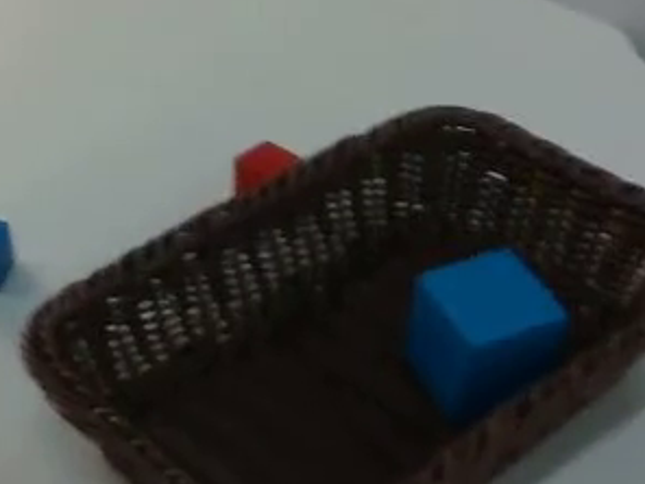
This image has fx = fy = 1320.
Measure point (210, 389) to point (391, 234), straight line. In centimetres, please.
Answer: about 14.7 centimetres
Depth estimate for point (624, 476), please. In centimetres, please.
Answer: about 60.1 centimetres
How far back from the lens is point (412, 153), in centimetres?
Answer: about 70.9 centimetres
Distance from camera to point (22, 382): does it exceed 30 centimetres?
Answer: yes
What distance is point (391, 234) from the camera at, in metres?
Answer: about 0.714 metres
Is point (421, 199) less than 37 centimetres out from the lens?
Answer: no
